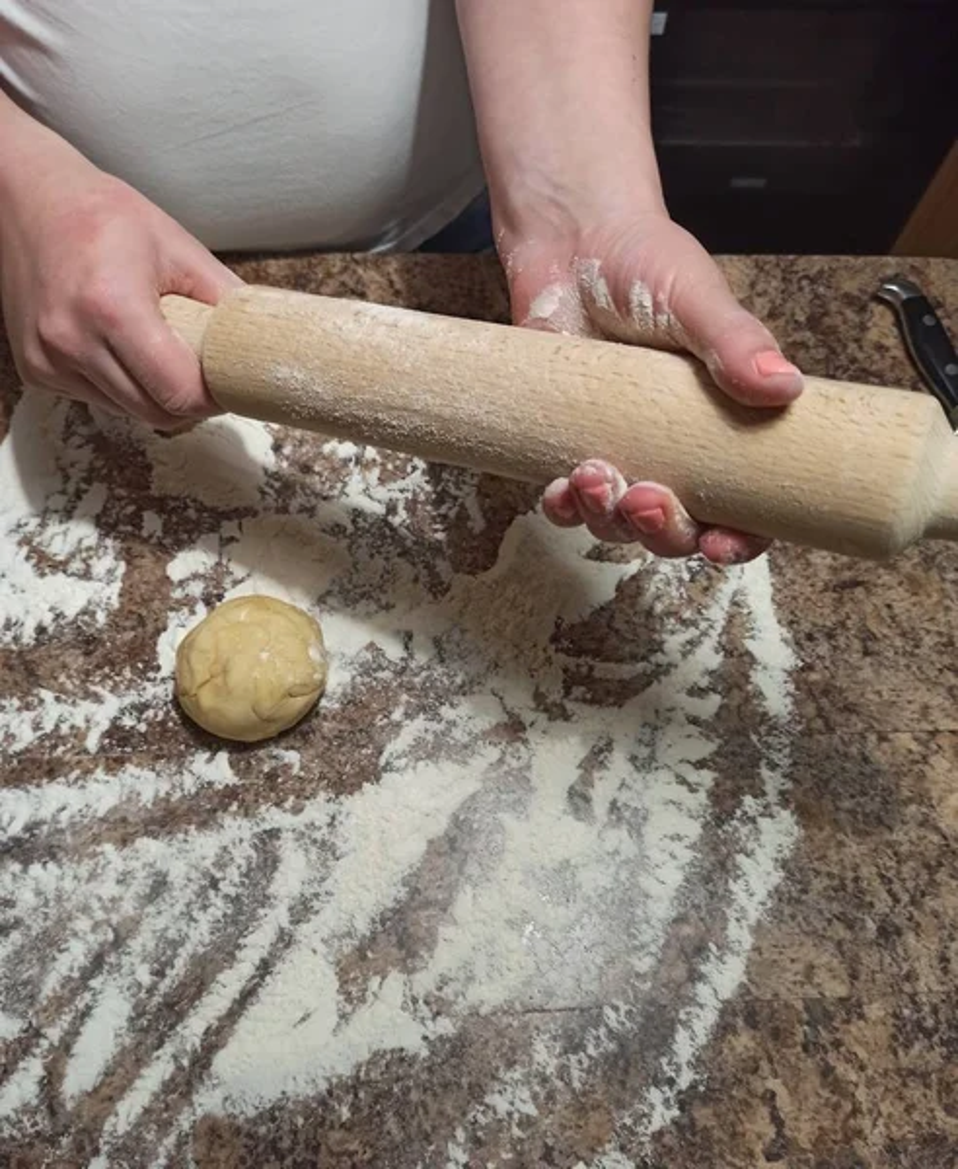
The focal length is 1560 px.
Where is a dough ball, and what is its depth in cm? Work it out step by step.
Location: (252, 669)
Endpoints: (184, 708), (318, 626)
Size in the image = sqrt((318 - 184)**2 + (708 - 626)**2) = 157 px
True size ~ 6.7 cm
Depth = focal length * true size / size in the image = 1560 * 6.7 / 157 = 66.6 cm
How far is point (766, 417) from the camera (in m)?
0.551
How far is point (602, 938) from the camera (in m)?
0.646
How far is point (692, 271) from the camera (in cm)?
60.2
